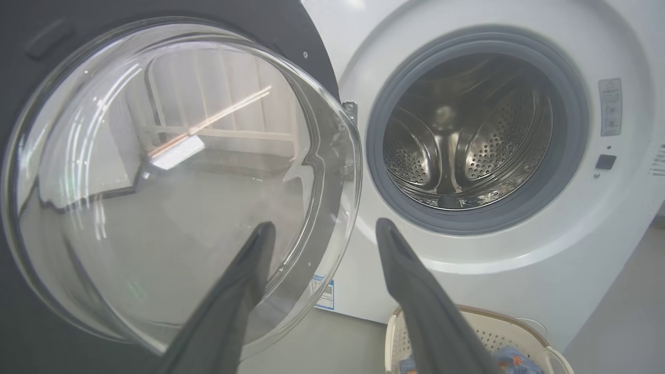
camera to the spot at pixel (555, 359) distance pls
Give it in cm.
Looks like 42.8 cm.
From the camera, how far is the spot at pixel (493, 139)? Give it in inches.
Depth: 28.3 in.
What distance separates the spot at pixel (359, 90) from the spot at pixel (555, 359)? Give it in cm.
approx 58.1 cm
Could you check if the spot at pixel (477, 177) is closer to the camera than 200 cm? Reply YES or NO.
YES
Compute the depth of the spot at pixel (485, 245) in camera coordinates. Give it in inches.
About 19.2 in.
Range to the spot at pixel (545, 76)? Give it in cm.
It's about 35.2 cm away.
